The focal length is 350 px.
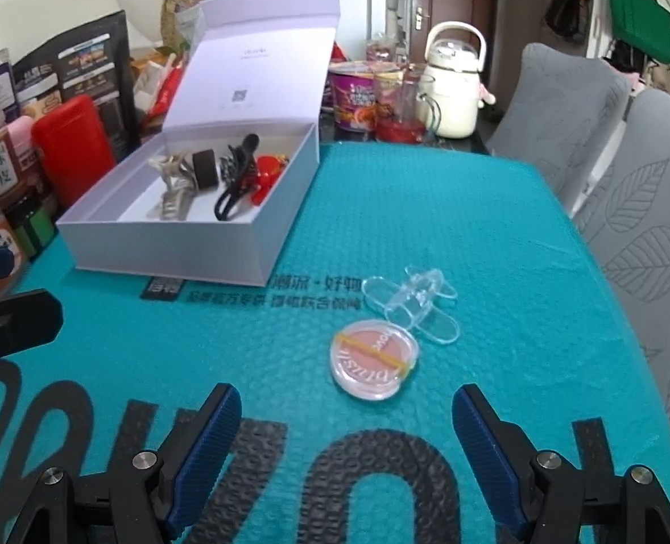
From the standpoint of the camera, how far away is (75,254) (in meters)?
0.284

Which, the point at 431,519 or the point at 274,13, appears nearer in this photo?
the point at 431,519

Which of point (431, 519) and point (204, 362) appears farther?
point (204, 362)

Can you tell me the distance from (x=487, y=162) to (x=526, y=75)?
574 millimetres

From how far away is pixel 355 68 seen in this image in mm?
498

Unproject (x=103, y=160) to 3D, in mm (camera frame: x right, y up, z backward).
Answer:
(-315, 157, -384)

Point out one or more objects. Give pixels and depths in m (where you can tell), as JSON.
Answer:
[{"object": "transparent clip", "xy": [412, 303]}, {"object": "round compact", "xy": [376, 365], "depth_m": 0.198}, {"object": "box", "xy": [173, 246], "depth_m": 0.256}]

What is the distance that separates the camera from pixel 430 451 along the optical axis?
167 mm

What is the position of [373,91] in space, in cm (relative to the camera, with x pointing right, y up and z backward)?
(5.6, 27.8, -48.5)

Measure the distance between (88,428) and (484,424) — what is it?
0.232 metres

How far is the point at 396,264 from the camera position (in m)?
0.279

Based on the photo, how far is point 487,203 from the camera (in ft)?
1.124

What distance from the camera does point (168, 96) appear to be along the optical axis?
43.9 centimetres

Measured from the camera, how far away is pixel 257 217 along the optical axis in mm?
241

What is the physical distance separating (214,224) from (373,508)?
205 mm

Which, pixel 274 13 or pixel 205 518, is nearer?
pixel 205 518

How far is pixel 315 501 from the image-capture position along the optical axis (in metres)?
0.150

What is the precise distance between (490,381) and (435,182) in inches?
9.73
